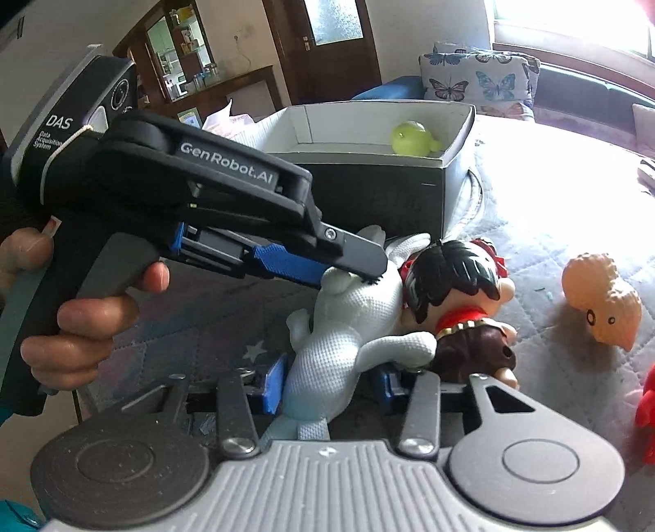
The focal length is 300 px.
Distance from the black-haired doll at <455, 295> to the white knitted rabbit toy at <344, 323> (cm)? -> Roughly 6 centimeters in a straight line.
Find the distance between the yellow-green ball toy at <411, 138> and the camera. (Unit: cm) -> The camera is 30 centimeters from the yellow-green ball toy at <411, 138>.
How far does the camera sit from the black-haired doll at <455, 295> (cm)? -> Maybe 15 centimeters.
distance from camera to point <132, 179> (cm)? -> 9 centimeters from the camera.
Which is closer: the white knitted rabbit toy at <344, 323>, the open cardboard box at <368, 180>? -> It's the white knitted rabbit toy.
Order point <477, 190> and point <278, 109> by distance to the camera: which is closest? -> It's point <477, 190>.
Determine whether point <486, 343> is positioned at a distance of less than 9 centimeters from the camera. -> No.
